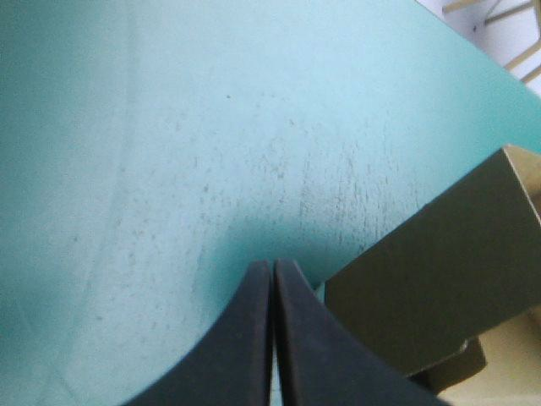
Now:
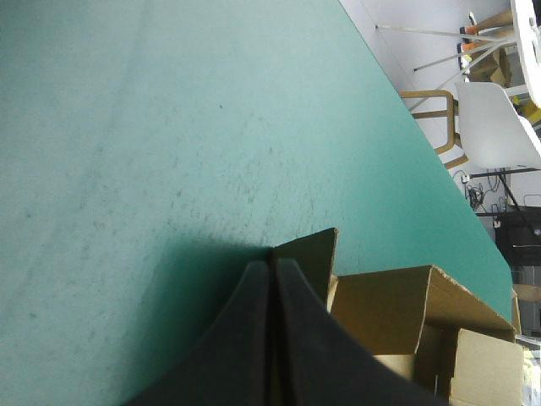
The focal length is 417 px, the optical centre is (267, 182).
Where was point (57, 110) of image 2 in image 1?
[76, 146]
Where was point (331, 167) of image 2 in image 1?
[365, 119]
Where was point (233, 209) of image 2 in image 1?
[264, 188]
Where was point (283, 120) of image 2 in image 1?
[299, 89]
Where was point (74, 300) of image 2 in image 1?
[132, 300]
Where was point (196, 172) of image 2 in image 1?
[218, 165]
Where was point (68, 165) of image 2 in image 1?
[97, 190]
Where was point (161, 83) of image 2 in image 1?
[164, 93]
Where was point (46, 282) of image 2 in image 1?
[103, 290]
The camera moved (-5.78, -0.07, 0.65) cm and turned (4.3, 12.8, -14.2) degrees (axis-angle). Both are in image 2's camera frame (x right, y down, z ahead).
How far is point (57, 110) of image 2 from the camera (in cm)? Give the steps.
Same point in image 1: (76, 146)
Lens distortion: small
Corrected for the turn = (76, 146) rotated by (-4.3, -12.8, 14.2) degrees = (-35, 110)
Disparity in x = -35 - 57 = -92 px
Pixels from centre = -35 - 267 = -302 px
Depth = (focal length * move right - pixels from centre * move ahead) / disparity = (417 * (-5.78) - (-302) * 0.65) / (-92) = (-2410.26 - (-196.3)) / (-92) = -2213.96 / (-92) = 24.1 cm
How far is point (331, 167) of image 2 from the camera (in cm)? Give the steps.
Same point in image 1: (365, 119)
Lens distortion: small
Corrected for the turn = (365, 119) rotated by (-4.3, -12.8, 14.2) degrees = (279, 166)
Disparity in x = 279 - 331 = -52 px
Pixels from centre = 279 - 267 = 12 px
Depth = (focal length * move right - pixels from centre * move ahead) / disparity = (417 * (-5.78) - 12 * 0.65) / (-52) = (-2410.26 - 7.8) / (-52) = -2418.06 / (-52) = 46.5 cm
